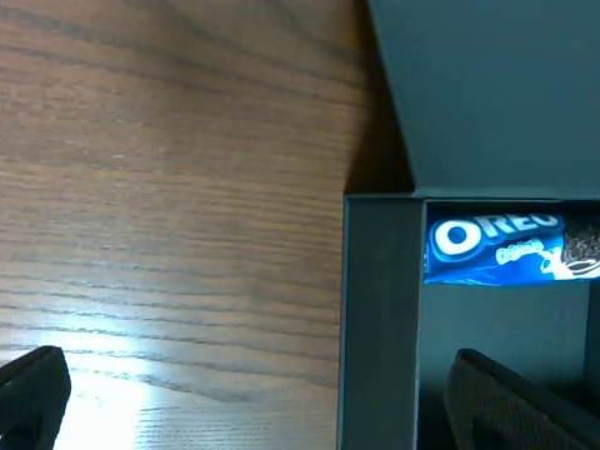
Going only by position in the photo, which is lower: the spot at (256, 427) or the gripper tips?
In the photo, the spot at (256, 427) appears lower than the gripper tips.
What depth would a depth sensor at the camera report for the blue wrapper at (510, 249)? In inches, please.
About 9.2 inches.
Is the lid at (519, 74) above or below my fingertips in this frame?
In the frame, the lid at (519, 74) is above the fingertips.
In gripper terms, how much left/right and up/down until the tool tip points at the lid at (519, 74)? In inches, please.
Go 5.8 inches right and 2.0 inches up.
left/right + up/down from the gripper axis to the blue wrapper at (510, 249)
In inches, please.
It's 5.9 inches right and 1.7 inches down.
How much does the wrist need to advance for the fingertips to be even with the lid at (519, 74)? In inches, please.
Around 6.5 inches forward.
